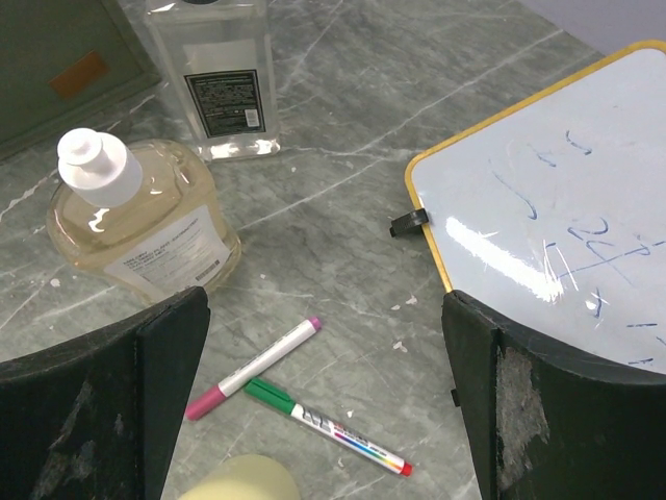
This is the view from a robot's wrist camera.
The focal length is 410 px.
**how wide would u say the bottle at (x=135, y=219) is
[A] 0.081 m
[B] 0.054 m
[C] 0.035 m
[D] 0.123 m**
[D] 0.123 m

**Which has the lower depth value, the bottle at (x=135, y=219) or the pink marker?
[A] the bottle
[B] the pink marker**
[A] the bottle

